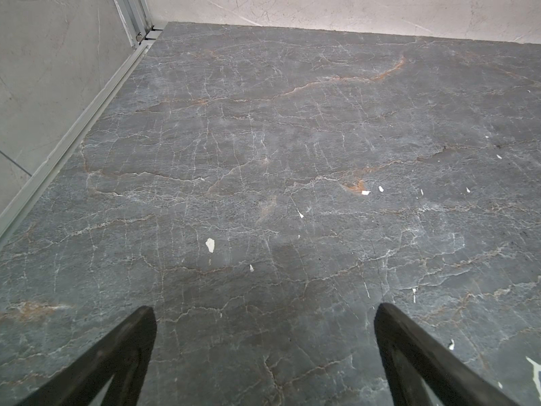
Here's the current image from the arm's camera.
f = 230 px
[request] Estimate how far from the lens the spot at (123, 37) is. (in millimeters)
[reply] 348 millimeters.
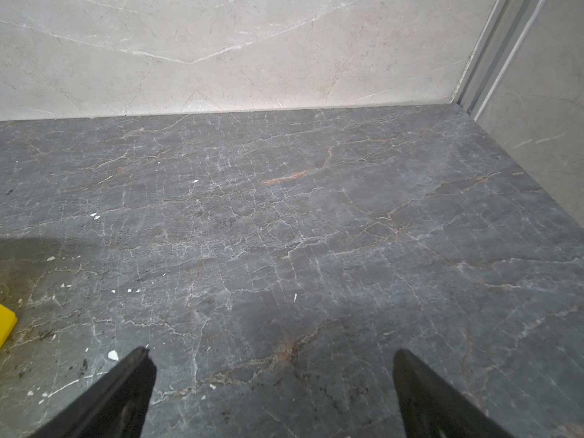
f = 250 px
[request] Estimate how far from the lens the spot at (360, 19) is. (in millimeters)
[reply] 347 millimeters.
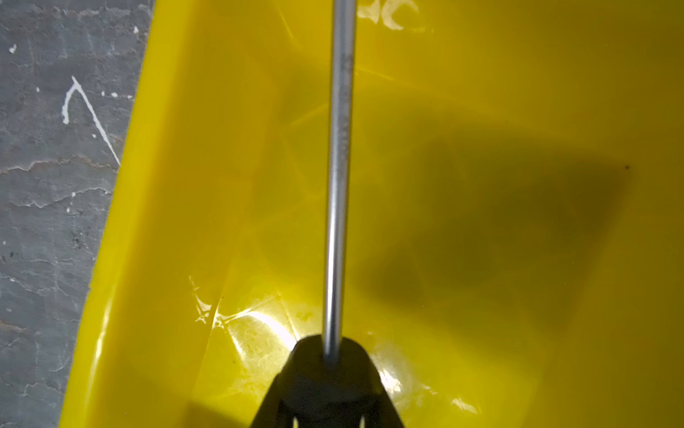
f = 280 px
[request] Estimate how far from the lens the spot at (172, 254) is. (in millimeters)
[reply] 96 millimeters.
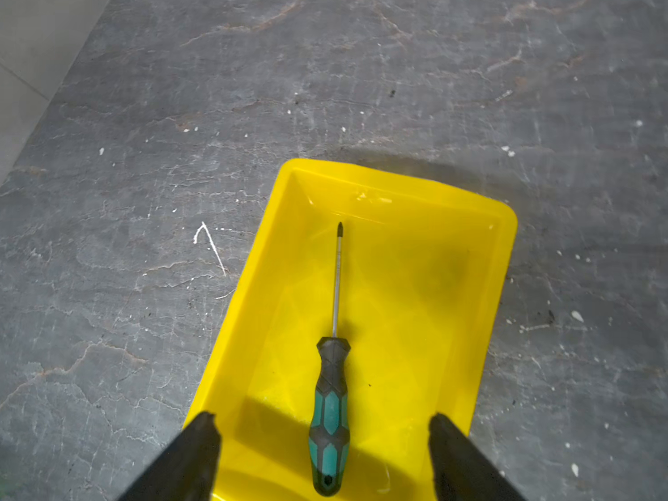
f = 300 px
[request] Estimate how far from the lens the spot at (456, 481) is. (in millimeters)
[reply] 76 millimeters.
